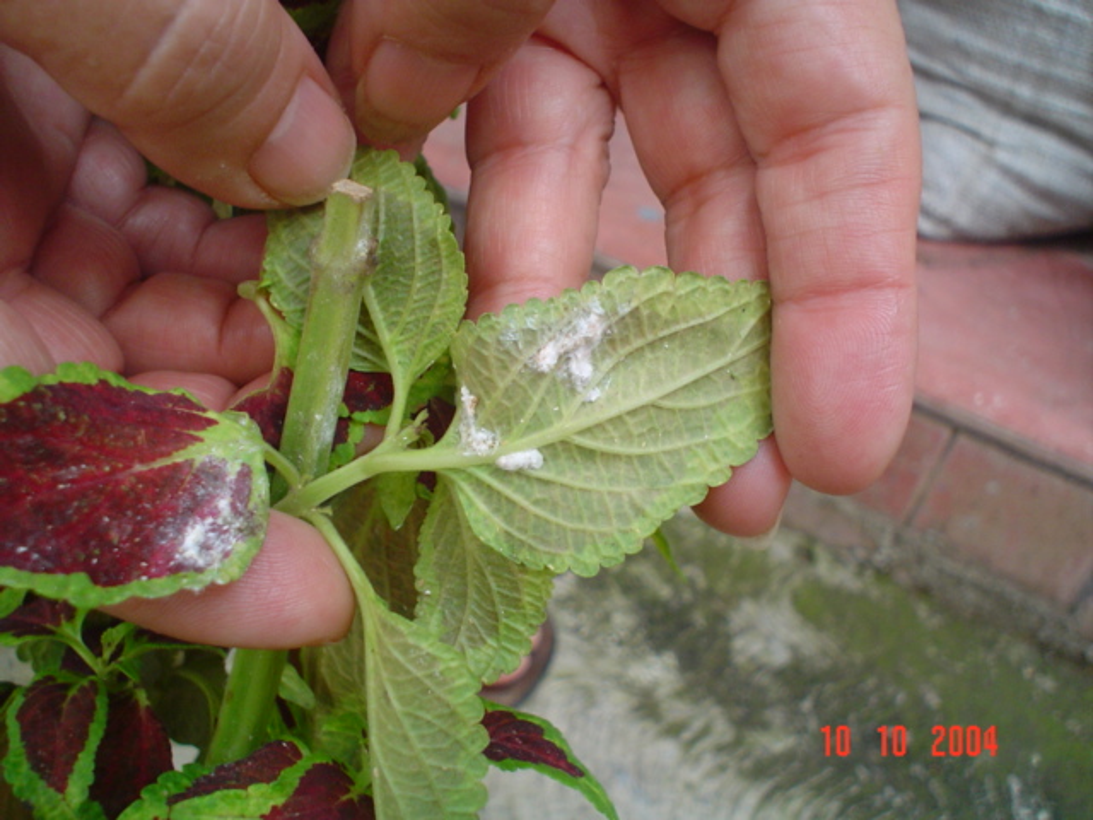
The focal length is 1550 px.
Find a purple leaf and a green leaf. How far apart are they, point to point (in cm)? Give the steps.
Purple leaf: pixel (245, 771), depth: about 22.2 cm
Green leaf: pixel (603, 412), depth: about 23.9 cm
Offset in the image plane: about 7.3 cm
Depth offset = 23.9 - 22.2 = 1.7 cm
Total distance = sqrt(offset in the image plane^2 + depth offset^2) = sqrt(7.3^2 + 1.7^2) = 7.5 cm
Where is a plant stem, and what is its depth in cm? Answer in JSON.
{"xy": [308, 431], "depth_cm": 24.0}
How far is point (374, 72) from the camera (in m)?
0.250
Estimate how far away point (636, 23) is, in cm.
29.7
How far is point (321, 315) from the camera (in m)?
0.242
